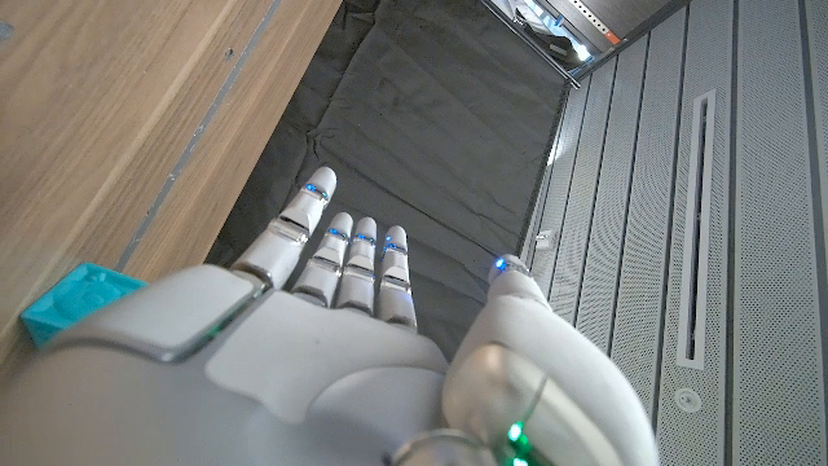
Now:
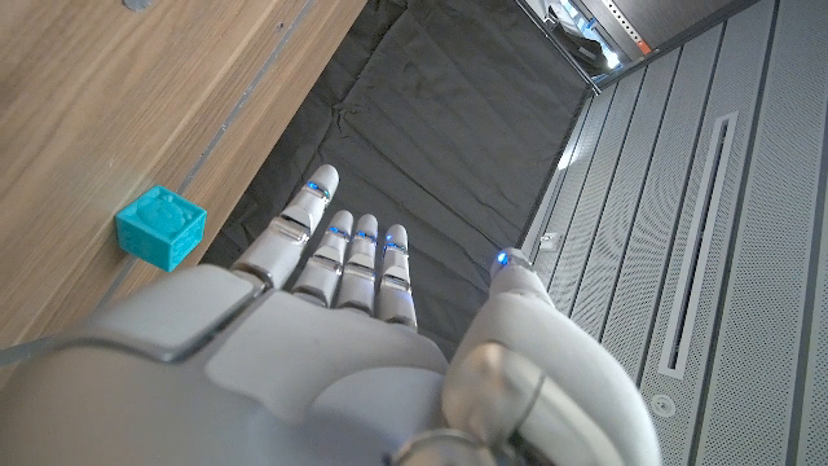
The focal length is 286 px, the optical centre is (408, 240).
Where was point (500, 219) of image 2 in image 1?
[495, 227]
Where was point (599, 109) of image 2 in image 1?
[577, 102]
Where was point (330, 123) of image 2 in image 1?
[306, 151]
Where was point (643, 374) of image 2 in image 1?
[662, 368]
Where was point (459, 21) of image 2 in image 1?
[431, 31]
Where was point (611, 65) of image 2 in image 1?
[582, 58]
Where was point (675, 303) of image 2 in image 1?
[683, 295]
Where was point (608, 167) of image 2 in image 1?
[594, 159]
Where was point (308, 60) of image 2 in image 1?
[272, 87]
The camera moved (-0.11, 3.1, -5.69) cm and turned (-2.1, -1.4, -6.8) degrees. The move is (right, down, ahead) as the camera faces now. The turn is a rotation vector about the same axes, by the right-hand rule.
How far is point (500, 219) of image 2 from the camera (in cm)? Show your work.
Match in image 1: (495, 227)
Lens distortion: small
Corrected for the turn = (495, 227) rotated by (2.1, 1.4, 6.8) degrees = (504, 227)
Disparity in y = 227 − 219 = 8 px, too small to triangulate
Depth by eye ≈ 105.0 cm
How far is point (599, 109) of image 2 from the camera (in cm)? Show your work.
Match in image 1: (577, 102)
Lens distortion: small, but non-square pixels can throw off triangulation
Depth by eye ≈ 228.1 cm
